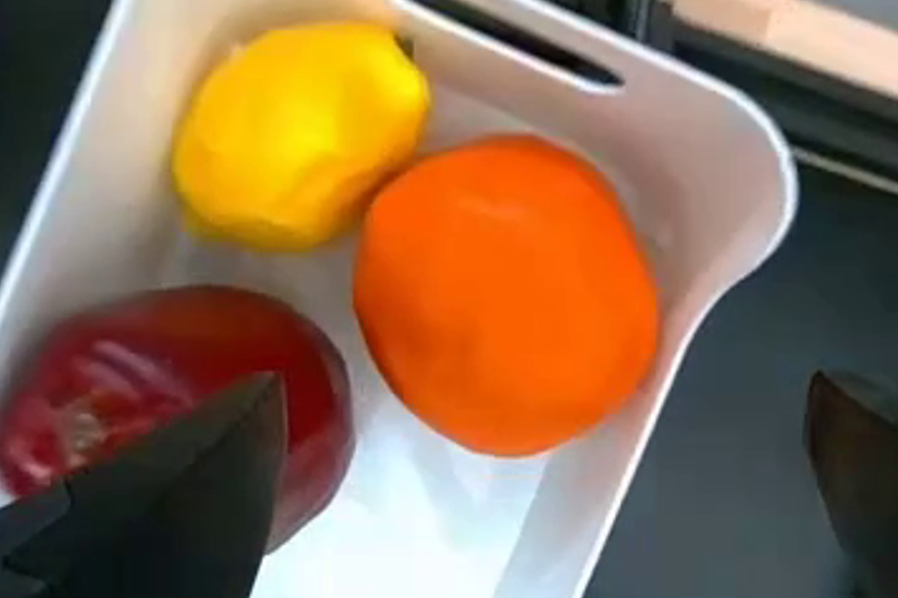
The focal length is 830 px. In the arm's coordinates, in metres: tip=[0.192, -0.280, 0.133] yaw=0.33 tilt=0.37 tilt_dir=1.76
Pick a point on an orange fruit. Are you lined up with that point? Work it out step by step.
Orange fruit: at (508, 296)
Where the gripper would land: (520, 368)
Error right in the image: about -0.003 m
Error up in the image: about 0.016 m
Image right, in the arm's axes = (cos(yaw), sin(yaw)) = (cos(0.33), sin(0.33)) = (0.946, 0.324)
Image up, in the arm's axes = (-sin(yaw), cos(yaw)) = (-0.324, 0.946)
Move = error right * image right + error up * image up = -0.003 * (0.946, 0.324) + 0.016 * (-0.324, 0.946) = (-0.008, 0.014) m
New position = tip + move = (0.192, -0.280) + (-0.008, 0.014) = (0.184, -0.266) m
Length of the move = sqrt((-0.008)^2 + 0.014^2) = 0.016 m
Lined up (within 0.02 m)? 0.016 < 0.02, so yes
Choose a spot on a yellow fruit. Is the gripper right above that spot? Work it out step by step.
Yellow fruit: at (298, 132)
Where the gripper would land: (520, 368)
Error right in the image: about -0.050 m
Error up in the image: about 0.053 m
Image right, in the arm's axes = (cos(yaw), sin(yaw)) = (cos(0.33), sin(0.33)) = (0.946, 0.324)
Image up, in the arm's axes = (-sin(yaw), cos(yaw)) = (-0.324, 0.946)
Move = error right * image right + error up * image up = -0.050 * (0.946, 0.324) + 0.053 * (-0.324, 0.946) = (-0.064, 0.034) m
New position = tip + move = (0.192, -0.280) + (-0.064, 0.034) = (0.128, -0.246) m
Length of the move = sqrt((-0.064)^2 + 0.034^2) = 0.072 m
Lined up (within 0.02 m)? 0.072 >= 0.02, so no
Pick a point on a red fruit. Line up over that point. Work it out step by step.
Red fruit: at (192, 346)
Where the gripper would land: (520, 368)
Error right in the image: about -0.067 m
Error up in the image: about 0.006 m
Image right, in the arm's axes = (cos(yaw), sin(yaw)) = (cos(0.33), sin(0.33)) = (0.946, 0.324)
Image up, in the arm's axes = (-sin(yaw), cos(yaw)) = (-0.324, 0.946)
Move = error right * image right + error up * image up = -0.067 * (0.946, 0.324) + 0.006 * (-0.324, 0.946) = (-0.065, -0.016) m
New position = tip + move = (0.192, -0.280) + (-0.065, -0.016) = (0.127, -0.296) m
Length of the move = sqrt((-0.065)^2 + (-0.016)^2) = 0.067 m
Lined up to begin with (within 0.02 m)? 0.067 >= 0.02, so no
